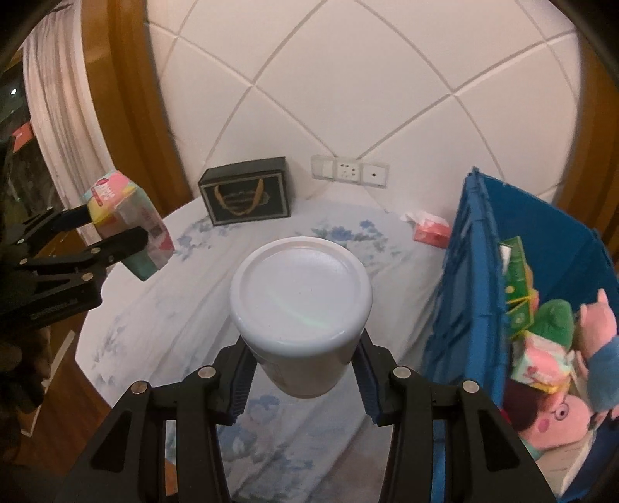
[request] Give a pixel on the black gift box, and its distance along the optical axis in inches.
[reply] (x=248, y=194), 27.9 inches
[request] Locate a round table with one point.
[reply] (x=201, y=279)
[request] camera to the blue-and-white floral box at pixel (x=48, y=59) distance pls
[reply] There isn't a blue-and-white floral box in this view.
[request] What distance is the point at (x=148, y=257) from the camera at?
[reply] 6.4 inches, roughly.
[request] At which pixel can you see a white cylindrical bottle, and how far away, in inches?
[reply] (x=302, y=294), 2.9 inches
